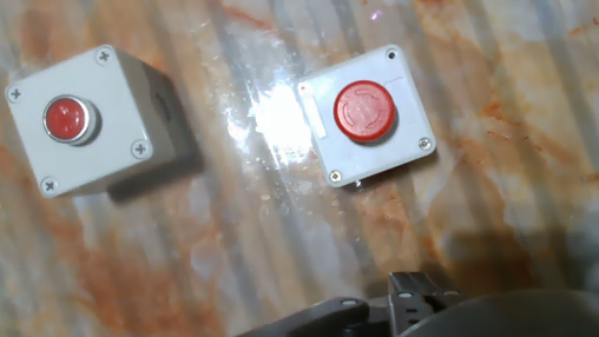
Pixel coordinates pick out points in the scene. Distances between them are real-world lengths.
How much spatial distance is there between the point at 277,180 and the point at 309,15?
0.413 ft

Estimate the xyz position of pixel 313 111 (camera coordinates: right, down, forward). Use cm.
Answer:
(0.8, -3.5, 32.8)

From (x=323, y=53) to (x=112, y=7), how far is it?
16.6cm

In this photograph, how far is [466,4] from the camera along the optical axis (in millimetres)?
385

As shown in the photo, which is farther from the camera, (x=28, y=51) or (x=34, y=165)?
(x=28, y=51)

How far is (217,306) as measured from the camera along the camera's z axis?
1.329 ft

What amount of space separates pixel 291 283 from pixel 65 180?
171 millimetres

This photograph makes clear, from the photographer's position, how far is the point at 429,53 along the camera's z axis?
38.8 centimetres

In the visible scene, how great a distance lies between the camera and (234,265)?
0.404m

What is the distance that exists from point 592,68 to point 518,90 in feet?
0.177

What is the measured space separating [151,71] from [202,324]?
0.190m

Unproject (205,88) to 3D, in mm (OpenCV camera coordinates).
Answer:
(-71, -60, 406)

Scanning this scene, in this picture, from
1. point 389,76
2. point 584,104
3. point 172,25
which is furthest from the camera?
point 172,25

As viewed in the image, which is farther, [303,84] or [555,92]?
[555,92]

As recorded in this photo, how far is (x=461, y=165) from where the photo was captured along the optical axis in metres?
0.386

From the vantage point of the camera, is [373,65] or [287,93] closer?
[373,65]

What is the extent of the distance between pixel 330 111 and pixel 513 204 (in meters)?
0.159

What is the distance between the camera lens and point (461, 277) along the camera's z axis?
1.267ft

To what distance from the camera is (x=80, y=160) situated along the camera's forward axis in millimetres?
327

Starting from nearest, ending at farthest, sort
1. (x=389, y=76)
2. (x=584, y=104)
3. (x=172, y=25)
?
1. (x=389, y=76)
2. (x=584, y=104)
3. (x=172, y=25)

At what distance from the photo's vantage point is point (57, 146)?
328mm

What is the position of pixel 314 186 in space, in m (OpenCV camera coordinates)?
(0.011, 0.014, 0.397)

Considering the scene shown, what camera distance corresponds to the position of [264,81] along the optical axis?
0.401 metres
